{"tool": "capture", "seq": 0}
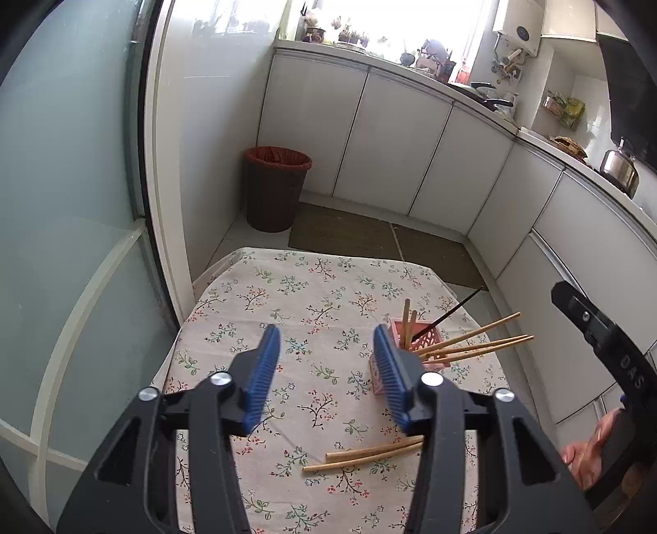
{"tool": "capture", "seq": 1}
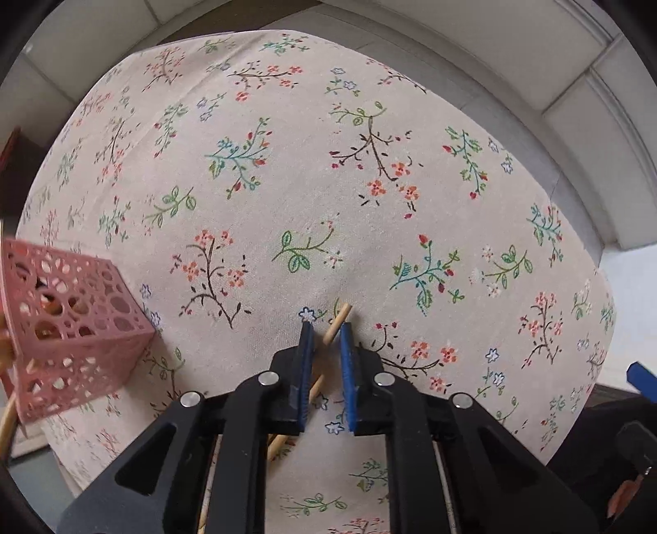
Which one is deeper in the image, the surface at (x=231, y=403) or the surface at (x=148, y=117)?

The surface at (x=148, y=117) is farther.

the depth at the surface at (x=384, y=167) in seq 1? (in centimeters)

It's roughly 13.7 cm from the lens.

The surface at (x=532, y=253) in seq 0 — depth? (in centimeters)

80.6 cm or so.

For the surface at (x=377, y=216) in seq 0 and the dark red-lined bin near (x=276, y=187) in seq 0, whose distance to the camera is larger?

The surface at (x=377, y=216) in seq 0 is the farther one.

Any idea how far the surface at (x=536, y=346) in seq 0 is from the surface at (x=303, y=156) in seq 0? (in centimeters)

I'd say 122.2 cm.

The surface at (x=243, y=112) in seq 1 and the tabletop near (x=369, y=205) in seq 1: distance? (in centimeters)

The distance is about 10.9 cm.

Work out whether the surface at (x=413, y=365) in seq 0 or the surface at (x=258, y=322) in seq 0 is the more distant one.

It would be the surface at (x=258, y=322) in seq 0.

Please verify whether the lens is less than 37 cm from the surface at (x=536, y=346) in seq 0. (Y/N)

N.

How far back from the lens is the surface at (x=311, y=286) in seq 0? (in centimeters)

The camera is 47.3 cm from the surface at (x=311, y=286) in seq 0.

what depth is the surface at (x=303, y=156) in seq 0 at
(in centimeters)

97.4 cm, roughly.

